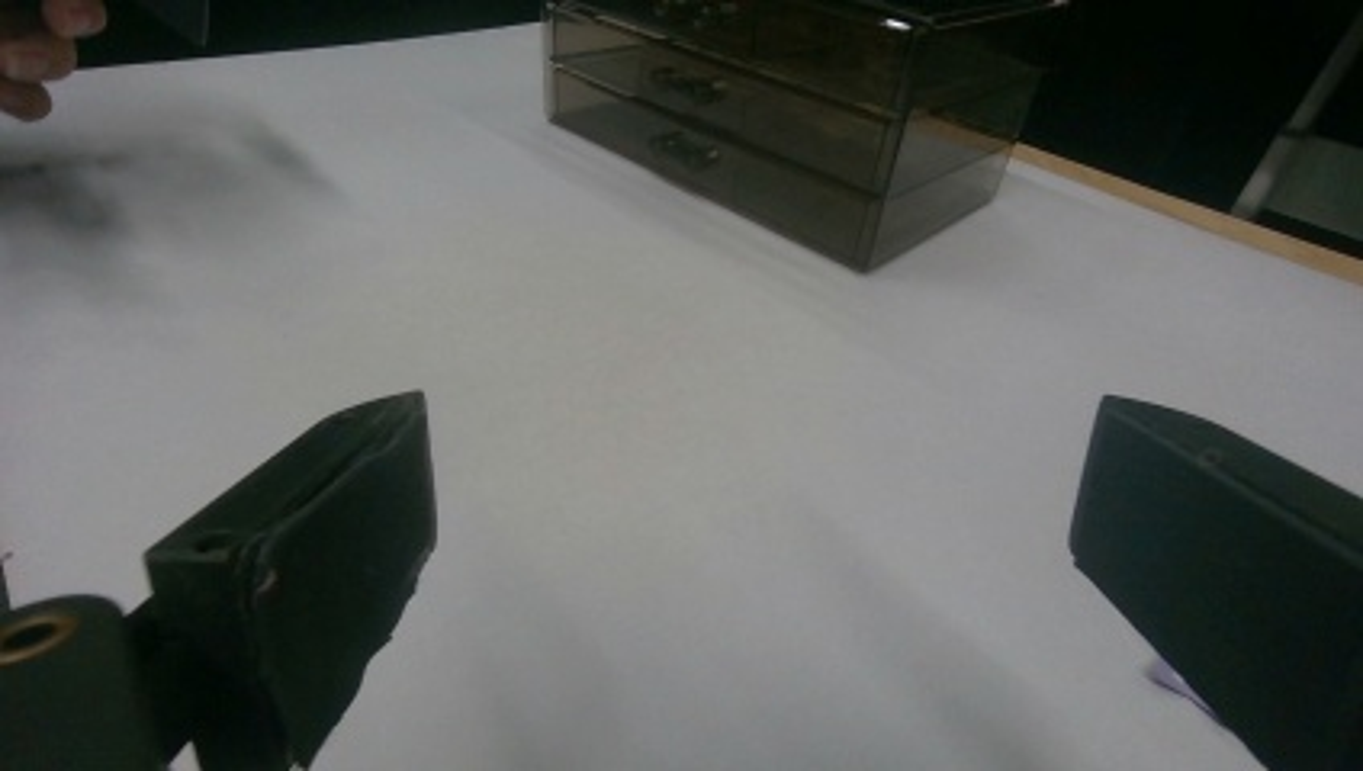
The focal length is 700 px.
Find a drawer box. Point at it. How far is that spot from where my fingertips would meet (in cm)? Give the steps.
Where the fingertips would meet: at (735, 438), depth: about 11.2 cm
Drawer box: at (789, 110), depth: about 30.1 cm
Ahead = object depth - fingertip depth = 30.1 - 11.2 = 18.9 cm
Right of the fingertips: about 3.9 cm
Down from the fingertips: about -12.8 cm
Total distance = sqrt(ahead^2 + right^2 + down^2) = sqrt(18.9^2 + 3.9^2 + (-12.8)^2) = 23.2 cm
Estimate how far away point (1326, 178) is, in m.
1.238
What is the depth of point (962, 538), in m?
0.200
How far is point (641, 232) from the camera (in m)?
0.326
